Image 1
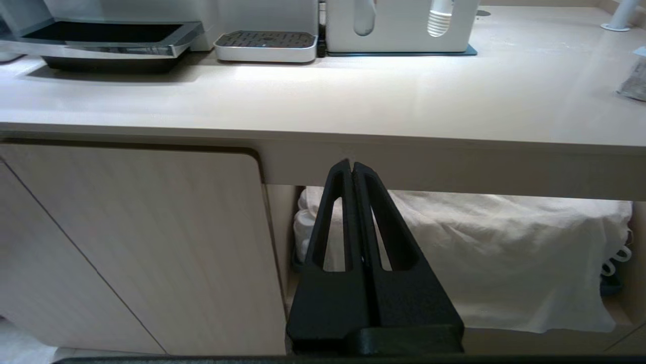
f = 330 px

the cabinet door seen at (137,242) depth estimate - 63.5cm
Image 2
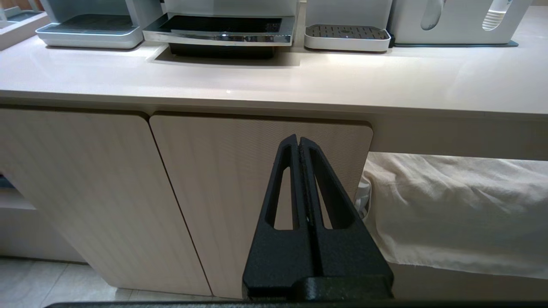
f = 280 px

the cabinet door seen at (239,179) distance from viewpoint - 59.5cm
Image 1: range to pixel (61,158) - 49.5cm
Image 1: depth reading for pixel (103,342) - 102.5cm
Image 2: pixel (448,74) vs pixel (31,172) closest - pixel (448,74)
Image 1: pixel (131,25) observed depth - 60.5cm
